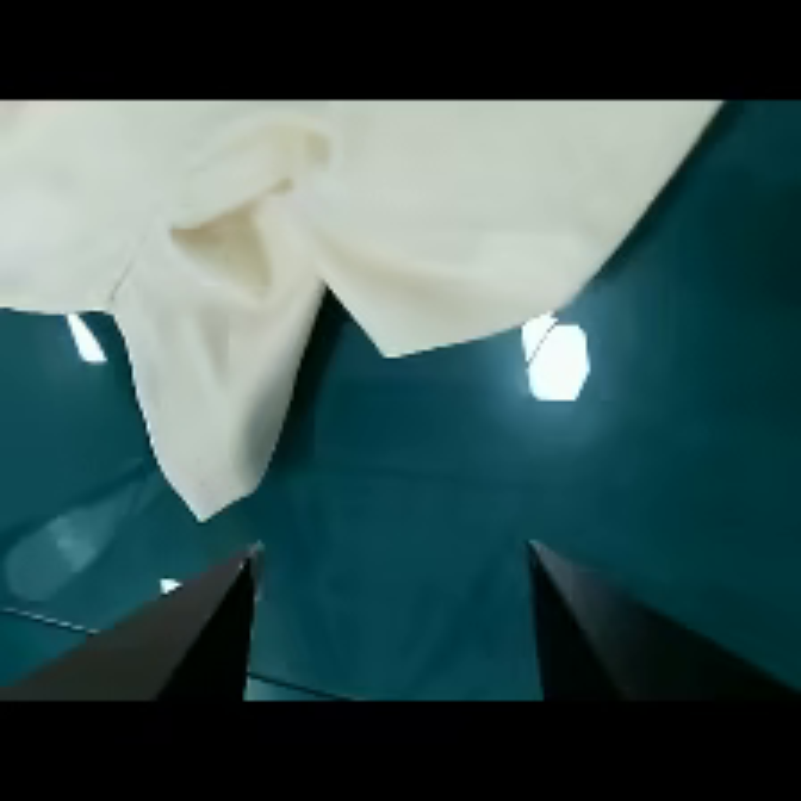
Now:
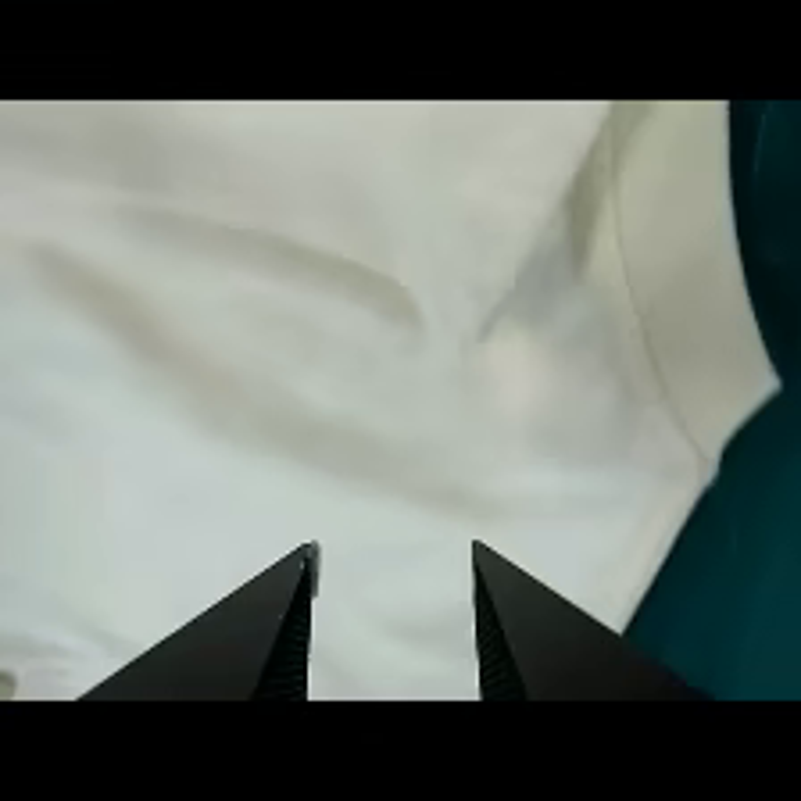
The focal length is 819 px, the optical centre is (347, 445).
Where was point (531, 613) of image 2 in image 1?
on the gripper
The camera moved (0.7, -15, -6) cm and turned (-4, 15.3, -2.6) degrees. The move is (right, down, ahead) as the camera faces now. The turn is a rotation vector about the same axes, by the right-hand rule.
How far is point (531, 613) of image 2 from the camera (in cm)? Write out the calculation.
Match in image 1: it moves with the camera, so can't triangulate
Estimated depth ≈ 13.5 cm
